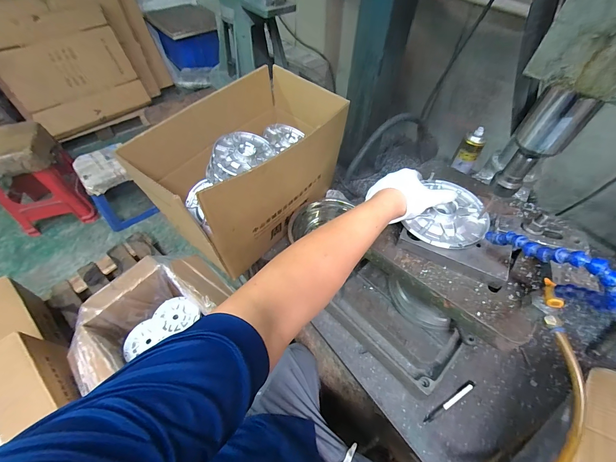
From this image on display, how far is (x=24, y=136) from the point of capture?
1.297 meters

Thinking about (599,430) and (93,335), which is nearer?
(599,430)

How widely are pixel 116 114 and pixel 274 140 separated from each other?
1.818 m

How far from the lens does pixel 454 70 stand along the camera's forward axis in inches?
41.58

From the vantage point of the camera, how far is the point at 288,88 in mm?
805

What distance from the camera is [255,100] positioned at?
0.795 metres

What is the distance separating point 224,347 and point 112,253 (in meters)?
1.435

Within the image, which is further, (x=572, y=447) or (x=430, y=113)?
(x=430, y=113)

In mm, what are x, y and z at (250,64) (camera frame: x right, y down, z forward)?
(-166, -483, 830)

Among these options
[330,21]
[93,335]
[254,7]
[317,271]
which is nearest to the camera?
[317,271]

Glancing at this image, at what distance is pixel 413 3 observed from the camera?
2.135 ft

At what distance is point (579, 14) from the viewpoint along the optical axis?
21.6 cm

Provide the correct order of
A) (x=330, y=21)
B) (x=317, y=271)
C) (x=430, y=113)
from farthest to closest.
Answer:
(x=330, y=21) > (x=430, y=113) > (x=317, y=271)

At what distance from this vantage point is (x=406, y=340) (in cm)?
59.1

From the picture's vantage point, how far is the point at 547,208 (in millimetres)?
1059

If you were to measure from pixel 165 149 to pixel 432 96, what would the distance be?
3.292 ft

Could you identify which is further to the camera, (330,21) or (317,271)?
(330,21)

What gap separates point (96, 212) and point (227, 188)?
1.520 meters

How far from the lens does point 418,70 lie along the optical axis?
1.113 m

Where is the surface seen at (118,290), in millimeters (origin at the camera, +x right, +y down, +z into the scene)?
(-564, 176, 855)

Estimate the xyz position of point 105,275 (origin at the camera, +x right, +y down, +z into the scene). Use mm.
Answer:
(-965, 214, 1367)

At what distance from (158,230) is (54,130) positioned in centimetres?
78.2

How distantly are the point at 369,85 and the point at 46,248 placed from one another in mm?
1832
